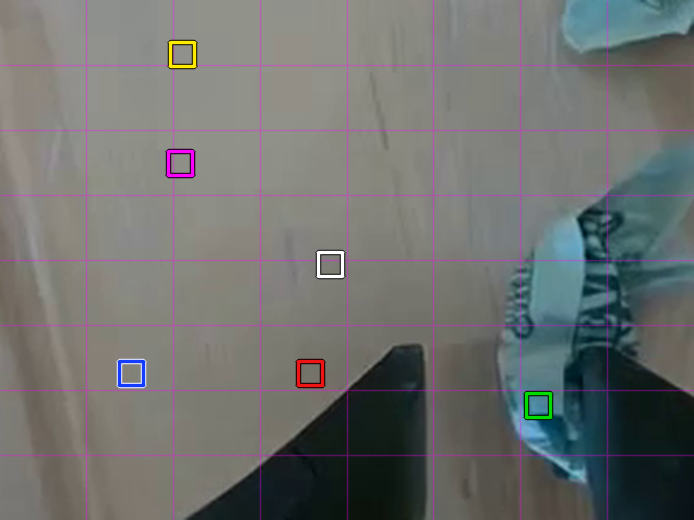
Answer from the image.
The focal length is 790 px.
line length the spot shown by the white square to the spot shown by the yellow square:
4.4 centimeters
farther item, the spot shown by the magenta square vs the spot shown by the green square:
The spot shown by the magenta square
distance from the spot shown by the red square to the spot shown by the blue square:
2.8 centimeters
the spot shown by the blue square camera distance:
12.7 centimeters
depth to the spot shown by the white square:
12.7 centimeters
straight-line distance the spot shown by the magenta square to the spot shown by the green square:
6.9 centimeters
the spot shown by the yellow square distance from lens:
13.5 centimeters
